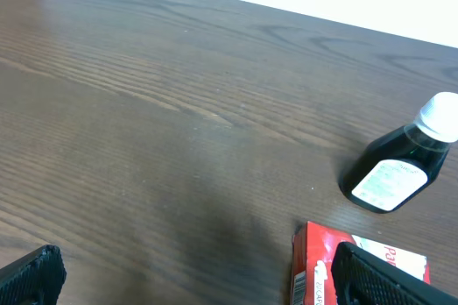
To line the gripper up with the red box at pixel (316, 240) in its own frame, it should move 3.6 in right and 2.8 in down.
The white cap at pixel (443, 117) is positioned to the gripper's right.
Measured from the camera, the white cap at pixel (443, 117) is 7.4 in away.
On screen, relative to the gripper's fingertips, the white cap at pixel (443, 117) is higher.
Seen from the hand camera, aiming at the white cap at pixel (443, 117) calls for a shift up.
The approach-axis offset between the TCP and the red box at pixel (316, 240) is 3.4 in.
